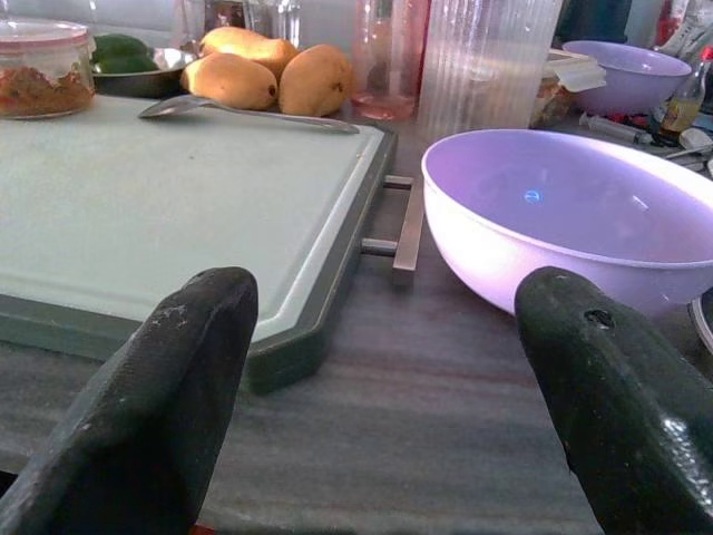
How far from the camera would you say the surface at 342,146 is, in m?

0.346 m

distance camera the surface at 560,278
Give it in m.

0.088 m

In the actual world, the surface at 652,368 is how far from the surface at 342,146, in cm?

30.8 cm

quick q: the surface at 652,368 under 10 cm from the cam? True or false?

true

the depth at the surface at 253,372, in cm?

16.6 cm

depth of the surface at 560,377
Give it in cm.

7.8 cm

